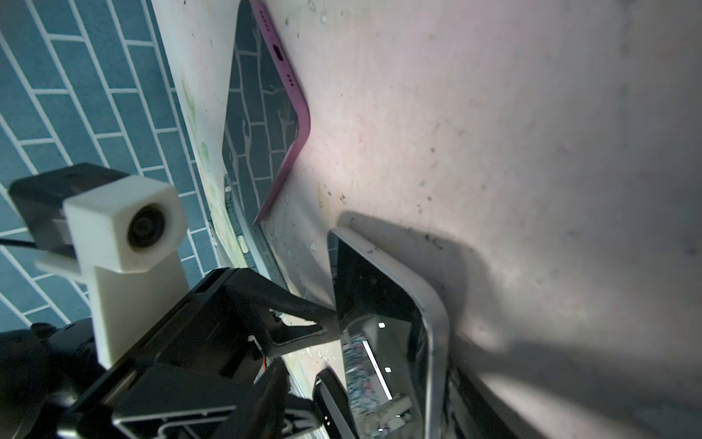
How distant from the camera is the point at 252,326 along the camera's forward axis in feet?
0.521

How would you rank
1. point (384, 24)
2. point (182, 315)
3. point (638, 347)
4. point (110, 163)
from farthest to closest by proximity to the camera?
1. point (110, 163)
2. point (182, 315)
3. point (384, 24)
4. point (638, 347)

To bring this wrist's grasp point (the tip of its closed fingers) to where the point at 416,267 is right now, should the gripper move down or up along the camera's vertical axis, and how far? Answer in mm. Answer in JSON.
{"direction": "up", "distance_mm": 37}

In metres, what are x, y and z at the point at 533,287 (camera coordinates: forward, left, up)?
(0.062, -0.044, -0.013)

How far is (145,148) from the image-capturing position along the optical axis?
458 mm

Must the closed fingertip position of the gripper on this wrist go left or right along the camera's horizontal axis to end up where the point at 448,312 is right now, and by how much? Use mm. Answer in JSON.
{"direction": "right", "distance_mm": 33}

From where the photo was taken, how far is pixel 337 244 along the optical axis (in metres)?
0.111

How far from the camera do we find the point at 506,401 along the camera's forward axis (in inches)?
3.07

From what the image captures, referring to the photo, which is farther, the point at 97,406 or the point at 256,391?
the point at 97,406

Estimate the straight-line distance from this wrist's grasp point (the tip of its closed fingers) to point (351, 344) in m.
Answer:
0.028

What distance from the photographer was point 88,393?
0.116 metres

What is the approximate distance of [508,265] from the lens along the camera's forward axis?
0.214ft

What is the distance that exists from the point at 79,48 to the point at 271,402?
555mm

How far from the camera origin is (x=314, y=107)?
111mm

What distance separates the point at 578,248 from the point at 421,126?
0.153 ft

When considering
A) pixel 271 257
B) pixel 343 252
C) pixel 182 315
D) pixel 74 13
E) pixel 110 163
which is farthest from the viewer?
pixel 110 163

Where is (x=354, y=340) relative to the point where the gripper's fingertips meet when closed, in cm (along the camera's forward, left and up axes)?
(2.4, 0.0, 0.1)

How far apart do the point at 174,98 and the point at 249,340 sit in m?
0.487

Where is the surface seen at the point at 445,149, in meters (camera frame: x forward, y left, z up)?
(0.069, -0.025, 0.021)

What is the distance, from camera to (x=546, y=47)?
4.7cm

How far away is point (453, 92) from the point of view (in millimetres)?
63

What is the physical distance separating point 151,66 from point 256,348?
19.57 inches

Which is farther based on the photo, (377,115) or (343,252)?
(343,252)

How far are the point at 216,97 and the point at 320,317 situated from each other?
0.216 metres

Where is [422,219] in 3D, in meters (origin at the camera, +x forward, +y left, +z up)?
(0.083, -0.022, 0.003)

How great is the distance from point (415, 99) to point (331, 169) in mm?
54
